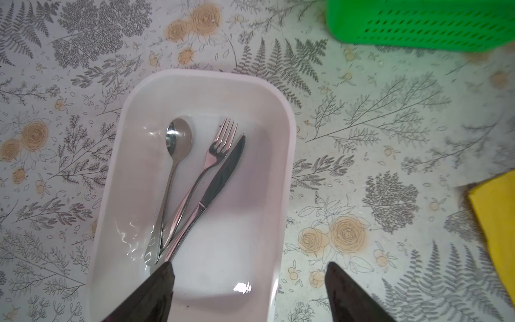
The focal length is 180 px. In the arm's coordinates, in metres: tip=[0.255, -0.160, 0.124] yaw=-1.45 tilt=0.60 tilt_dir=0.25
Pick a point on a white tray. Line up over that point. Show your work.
White tray: pixel (287, 156)
Spot straight below the gripper: (257, 228)
Error right in the picture ≈ 0.028 m
Error up in the picture ≈ 0.067 m
Picture right, in the arm's axes = (cos(yaw), sin(yaw)) = (cos(-1.45), sin(-1.45)) = (0.121, -0.993)
Picture up, in the arm's axes = (-sin(yaw), cos(yaw)) = (0.993, 0.121)
Move = error right × picture right + error up × picture up = 0.028 × (0.121, -0.993) + 0.067 × (0.993, 0.121) = (0.070, -0.020) m
New position = tip + move = (0.255, -0.160) + (0.070, -0.020) = (0.325, -0.180) m
Distance to move = √(0.070² + (-0.020)²) = 0.073 m
Lined up before moving (within 0.02 m)? 0.073 ≥ 0.02, so no
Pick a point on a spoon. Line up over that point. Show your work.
Spoon: pixel (178, 139)
Spot straight below the gripper: (257, 228)
Error right in the picture ≈ -0.095 m
Error up in the picture ≈ 0.100 m
Picture right, in the arm's axes = (cos(yaw), sin(yaw)) = (cos(-1.45), sin(-1.45)) = (0.121, -0.993)
Picture up, in the arm's axes = (-sin(yaw), cos(yaw)) = (0.993, 0.121)
Move = error right × picture right + error up × picture up = -0.095 × (0.121, -0.993) + 0.100 × (0.993, 0.121) = (0.088, 0.106) m
New position = tip + move = (0.255, -0.160) + (0.088, 0.106) = (0.343, -0.054) m
Distance to move = √(0.088² + 0.106²) = 0.138 m
Lined up before moving (within 0.02 m)? 0.138 ≥ 0.02, so no
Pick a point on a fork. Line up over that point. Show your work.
Fork: pixel (220, 145)
Spot straight below the gripper: (257, 228)
Error right in the picture ≈ -0.045 m
Error up in the picture ≈ 0.094 m
Picture right, in the arm's axes = (cos(yaw), sin(yaw)) = (cos(-1.45), sin(-1.45)) = (0.121, -0.993)
Picture up, in the arm's axes = (-sin(yaw), cos(yaw)) = (0.993, 0.121)
Move = error right × picture right + error up × picture up = -0.045 × (0.121, -0.993) + 0.094 × (0.993, 0.121) = (0.088, 0.056) m
New position = tip + move = (0.255, -0.160) + (0.088, 0.056) = (0.343, -0.104) m
Distance to move = √(0.088² + 0.056²) = 0.104 m
Lined up before moving (within 0.02 m)? 0.104 ≥ 0.02, so no
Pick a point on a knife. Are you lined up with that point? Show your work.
Knife: pixel (223, 172)
Spot straight below the gripper: (257, 228)
Error right in the picture ≈ -0.041 m
Error up in the picture ≈ 0.061 m
Picture right, in the arm's axes = (cos(yaw), sin(yaw)) = (cos(-1.45), sin(-1.45)) = (0.121, -0.993)
Picture up, in the arm's axes = (-sin(yaw), cos(yaw)) = (0.993, 0.121)
Move = error right × picture right + error up × picture up = -0.041 × (0.121, -0.993) + 0.061 × (0.993, 0.121) = (0.056, 0.048) m
New position = tip + move = (0.255, -0.160) + (0.056, 0.048) = (0.311, -0.112) m
Distance to move = √(0.056² + 0.048²) = 0.074 m
Lined up (within 0.02 m)? 0.074 ≥ 0.02, so no
